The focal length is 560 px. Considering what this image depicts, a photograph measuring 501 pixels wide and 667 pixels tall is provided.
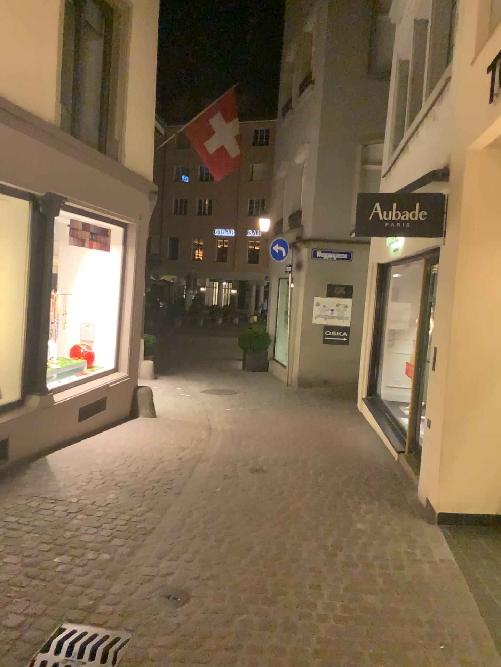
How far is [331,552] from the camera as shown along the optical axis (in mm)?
3668

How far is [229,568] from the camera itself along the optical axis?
11.0ft

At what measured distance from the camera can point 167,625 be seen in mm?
2746

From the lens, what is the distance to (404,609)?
2.99 metres

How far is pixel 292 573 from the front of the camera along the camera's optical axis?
3346 mm

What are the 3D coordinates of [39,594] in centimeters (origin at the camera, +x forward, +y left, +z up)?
(294, 111, -142)

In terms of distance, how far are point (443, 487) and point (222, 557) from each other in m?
1.90

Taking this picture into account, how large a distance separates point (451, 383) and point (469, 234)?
3.72 feet

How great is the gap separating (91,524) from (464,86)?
4.05m

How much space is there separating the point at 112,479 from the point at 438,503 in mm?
2721

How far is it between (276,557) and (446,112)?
344 cm

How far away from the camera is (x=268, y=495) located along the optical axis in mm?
4727

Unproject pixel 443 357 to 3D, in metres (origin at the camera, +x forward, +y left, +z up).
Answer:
(4.30, -1.50, -0.24)

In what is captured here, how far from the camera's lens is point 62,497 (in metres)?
4.30

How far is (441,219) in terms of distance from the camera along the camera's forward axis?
4.58 metres

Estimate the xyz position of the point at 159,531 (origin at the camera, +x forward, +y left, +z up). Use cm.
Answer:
(385, 63, -142)

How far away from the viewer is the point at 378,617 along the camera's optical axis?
9.53ft
